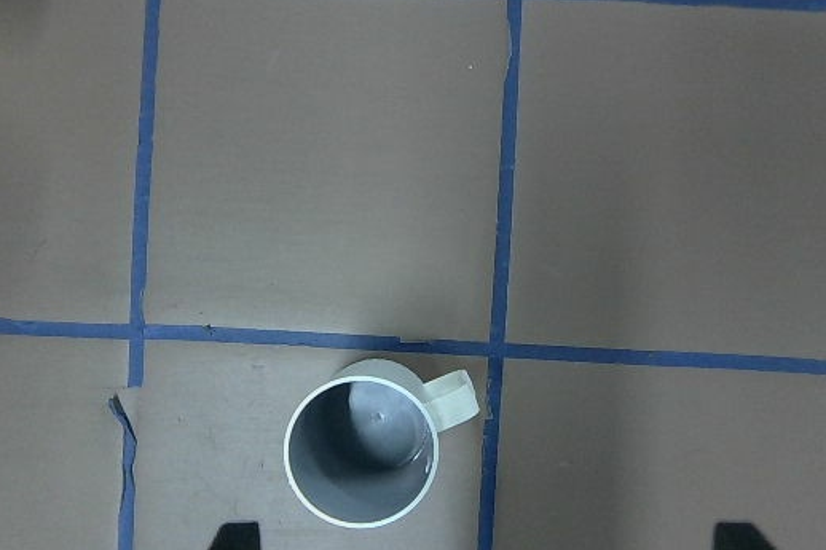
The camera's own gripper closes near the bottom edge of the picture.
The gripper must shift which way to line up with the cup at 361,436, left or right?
For the cup at 361,436, it's left.
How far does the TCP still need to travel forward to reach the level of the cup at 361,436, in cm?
Approx. 32.7cm.
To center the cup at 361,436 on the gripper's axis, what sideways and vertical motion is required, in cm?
It's 5.5cm to the left and 8.5cm down in the gripper's frame.
